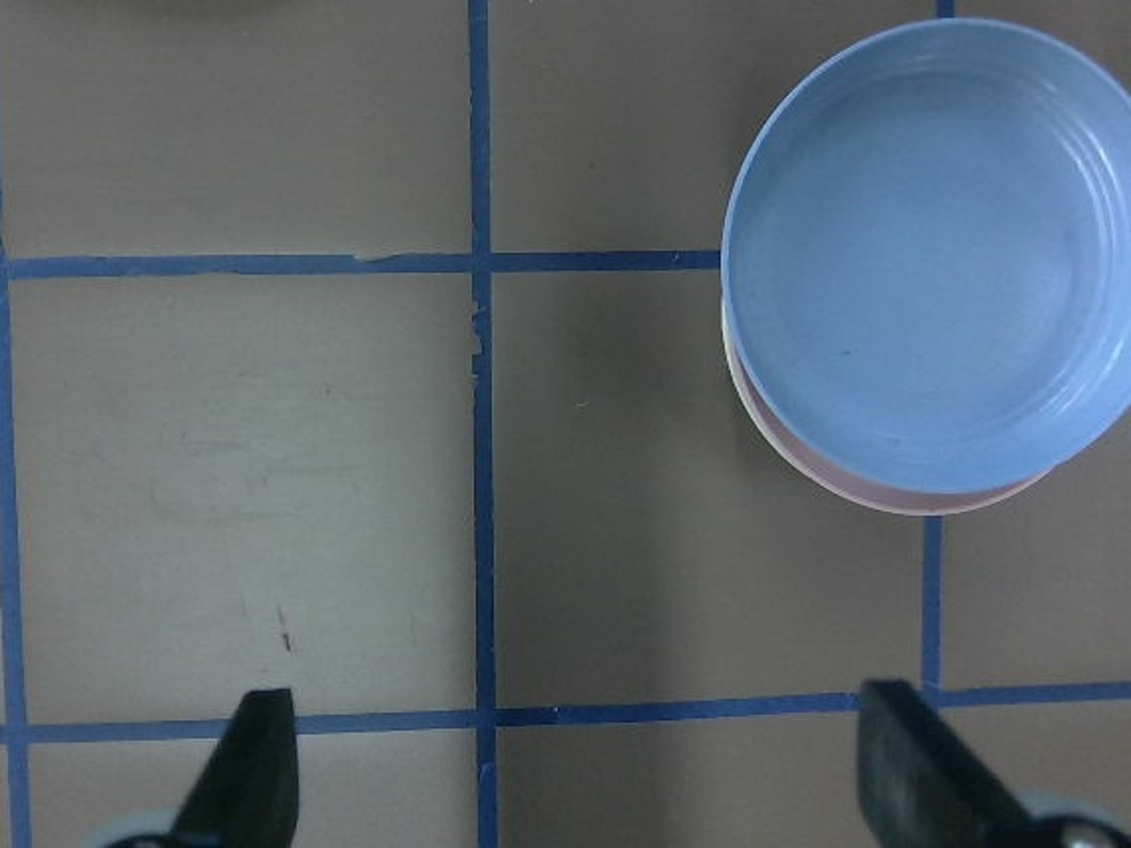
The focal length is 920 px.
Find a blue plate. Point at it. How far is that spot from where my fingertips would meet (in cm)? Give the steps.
Where the fingertips would meet: pixel (570, 705), depth ≈ 16.0 cm
Blue plate: pixel (928, 221), depth ≈ 46.3 cm
Forward = object depth − fingertip depth = 46.3 − 16.0 = 30.3 cm
Right of the fingertips ≈ 20.3 cm
Down from the fingertips ≈ -13.4 cm
Distance = √(forward² + right² + down²) = √(30.3² + 20.3² + (-13.4)²) = 38.9 cm
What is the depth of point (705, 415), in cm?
48.8
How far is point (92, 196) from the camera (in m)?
0.464
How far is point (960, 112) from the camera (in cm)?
44.2
